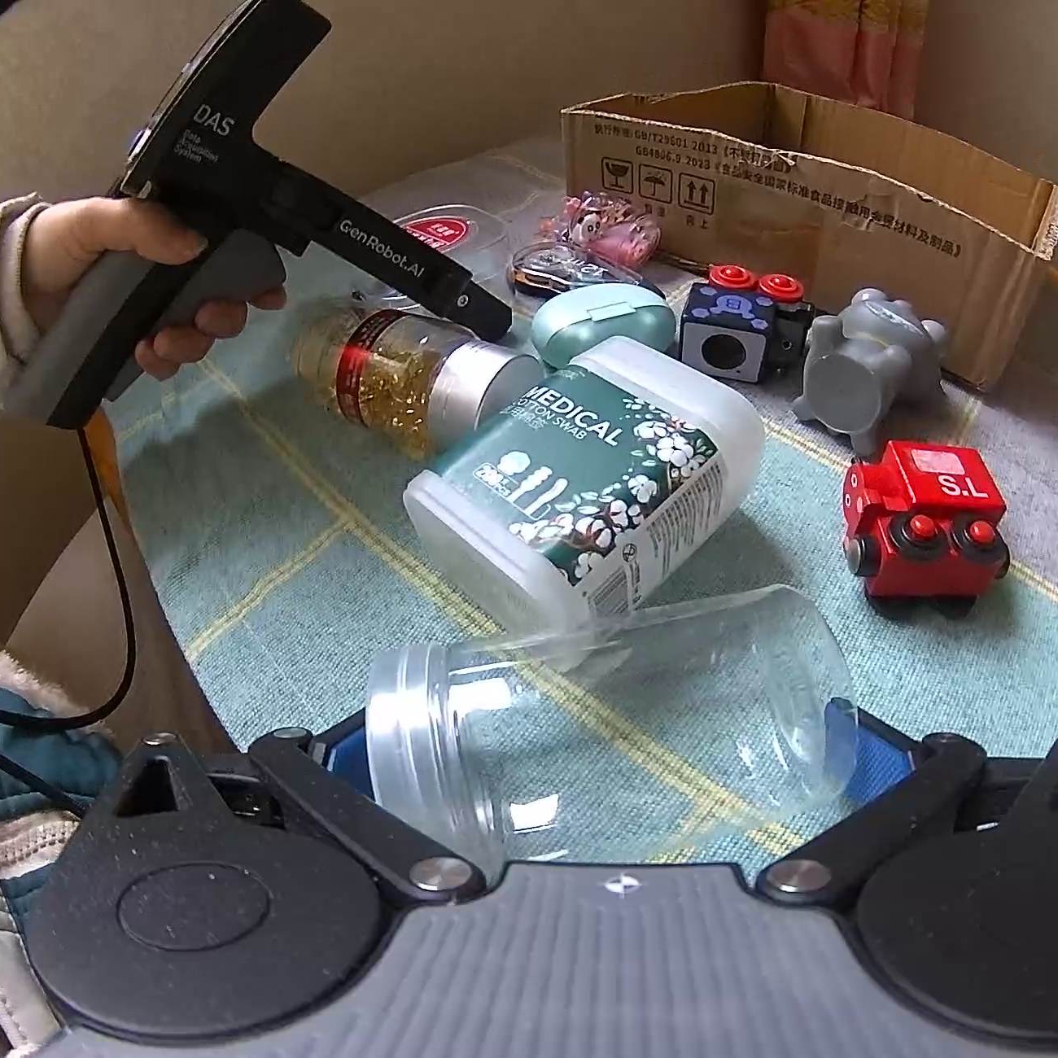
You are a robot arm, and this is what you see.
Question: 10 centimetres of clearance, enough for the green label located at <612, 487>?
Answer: yes

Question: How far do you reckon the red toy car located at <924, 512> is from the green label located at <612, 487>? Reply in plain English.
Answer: Around 9.5 centimetres, point to point.

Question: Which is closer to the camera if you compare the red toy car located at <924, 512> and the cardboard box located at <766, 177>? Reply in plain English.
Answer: Should be the red toy car.

